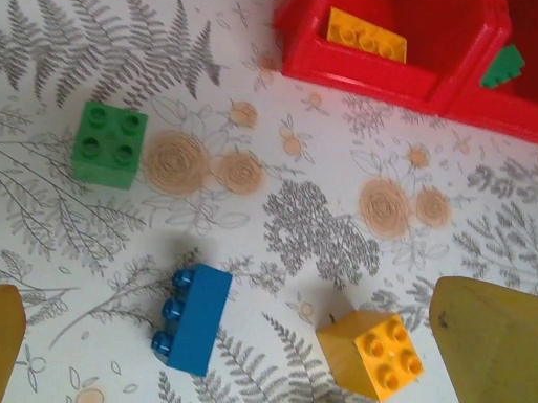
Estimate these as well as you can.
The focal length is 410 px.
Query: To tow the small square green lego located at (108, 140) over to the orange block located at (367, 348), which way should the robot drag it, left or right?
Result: right
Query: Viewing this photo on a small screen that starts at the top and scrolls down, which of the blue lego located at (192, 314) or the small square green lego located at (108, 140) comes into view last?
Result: the blue lego
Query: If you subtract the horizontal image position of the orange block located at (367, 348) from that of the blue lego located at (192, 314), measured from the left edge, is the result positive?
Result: no
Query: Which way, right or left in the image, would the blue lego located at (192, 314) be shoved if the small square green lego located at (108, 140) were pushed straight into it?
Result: right
